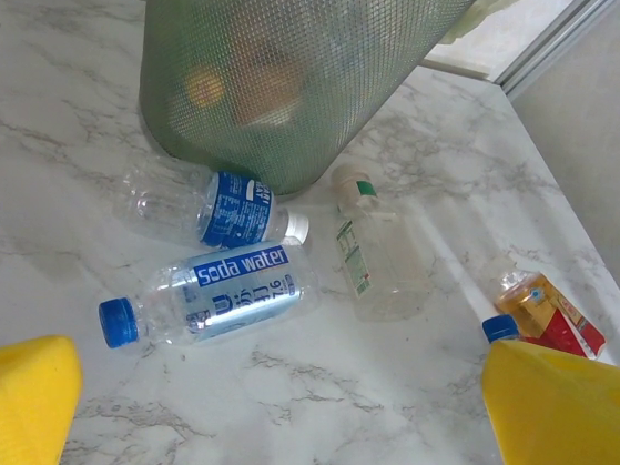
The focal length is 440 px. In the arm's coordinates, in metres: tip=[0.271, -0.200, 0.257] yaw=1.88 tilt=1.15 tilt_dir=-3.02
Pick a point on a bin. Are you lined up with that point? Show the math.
Bin: pixel (290, 72)
Going straight down, the gripper lands at: (132, 461)
Error right in the picture ≈ 0.039 m
Error up in the picture ≈ 0.226 m
Picture right, in the arm's axes = (cos(yaw), sin(yaw)) = (cos(1.88), sin(1.88)) = (-0.304, 0.953)
Picture up, in the arm's axes = (-sin(yaw), cos(yaw)) = (-0.953, -0.304)
Move = error right × picture right + error up × picture up = 0.039 × (-0.304, 0.953) + 0.226 × (-0.953, -0.304) = (-0.227, -0.032) m
New position = tip + move = (0.271, -0.200) + (-0.227, -0.032) = (0.044, -0.232) m
Distance to move = √((-0.227)² + (-0.032)²) = 0.229 m
Lined up (within 0.02 m)? 0.229 ≥ 0.02, so no
